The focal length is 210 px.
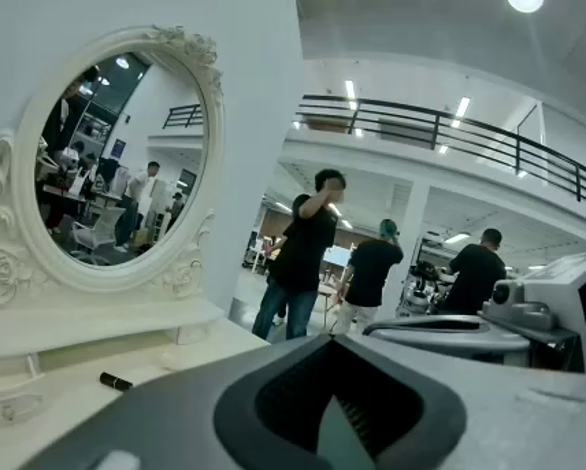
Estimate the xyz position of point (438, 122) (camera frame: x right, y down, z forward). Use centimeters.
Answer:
(212.4, -170.8, 238.1)

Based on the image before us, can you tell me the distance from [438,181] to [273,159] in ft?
7.59

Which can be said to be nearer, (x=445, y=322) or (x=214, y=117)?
(x=445, y=322)

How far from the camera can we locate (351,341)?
0.10m

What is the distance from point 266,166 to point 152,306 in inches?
29.28

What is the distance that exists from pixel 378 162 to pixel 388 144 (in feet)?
0.95

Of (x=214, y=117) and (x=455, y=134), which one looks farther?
(x=455, y=134)

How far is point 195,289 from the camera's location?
71.2 centimetres

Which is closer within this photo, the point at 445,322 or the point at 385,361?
the point at 385,361

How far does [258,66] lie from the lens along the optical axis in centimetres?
64.4

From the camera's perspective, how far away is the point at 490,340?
8.0 centimetres

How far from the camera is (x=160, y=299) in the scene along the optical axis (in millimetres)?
603

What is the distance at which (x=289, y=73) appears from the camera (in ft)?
2.82

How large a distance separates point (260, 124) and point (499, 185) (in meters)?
2.99

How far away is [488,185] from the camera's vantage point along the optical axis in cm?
193.3

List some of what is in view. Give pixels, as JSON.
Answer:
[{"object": "lipstick", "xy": [117, 381]}, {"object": "vanity", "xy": [65, 354]}]

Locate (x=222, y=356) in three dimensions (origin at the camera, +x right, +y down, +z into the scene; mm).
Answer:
(-227, 374, 588)

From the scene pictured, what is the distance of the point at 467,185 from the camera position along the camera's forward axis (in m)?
2.05
